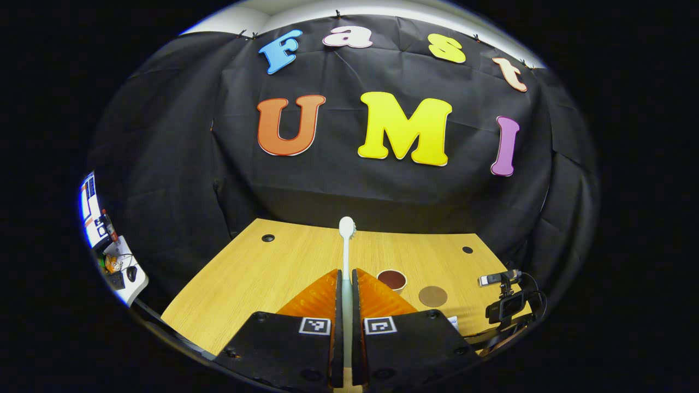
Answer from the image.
Q: distance between the round coaster located at x=433, y=296 and the desktop located at x=262, y=278?
18.1 inches
which of the spot at pixel x=449, y=301 and the spot at pixel x=330, y=188 does the camera see from farther away
The spot at pixel x=330, y=188
What's the as-the-crow-flies distance from the spot at pixel x=375, y=285 to the spot at pixel x=449, y=301?
15.9 inches
